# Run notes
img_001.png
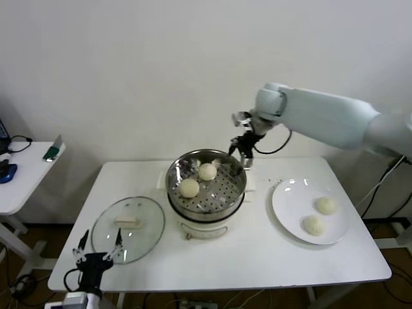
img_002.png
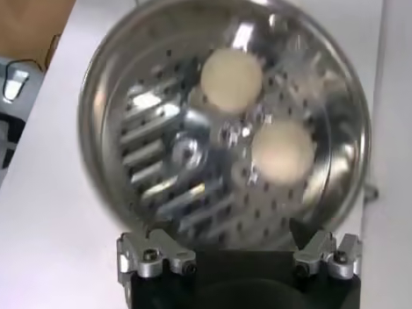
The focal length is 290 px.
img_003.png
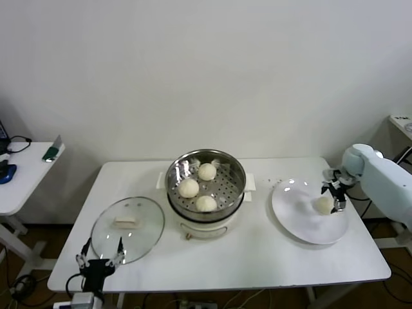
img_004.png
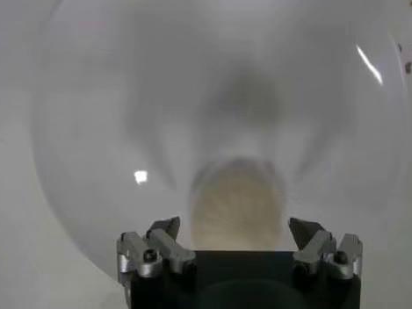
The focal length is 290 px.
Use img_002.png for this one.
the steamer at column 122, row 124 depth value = 34.4 centimeters
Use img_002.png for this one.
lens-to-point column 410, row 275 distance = 48.9 centimeters
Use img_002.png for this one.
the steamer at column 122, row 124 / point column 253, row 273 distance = 25.1 centimeters
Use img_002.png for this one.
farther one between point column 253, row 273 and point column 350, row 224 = Point column 350, row 224
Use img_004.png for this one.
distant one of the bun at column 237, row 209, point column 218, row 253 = The bun at column 237, row 209
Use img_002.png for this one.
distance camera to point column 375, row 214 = 50.2 centimeters
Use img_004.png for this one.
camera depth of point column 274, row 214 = 27.4 centimeters
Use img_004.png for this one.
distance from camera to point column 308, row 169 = 27.1 centimeters
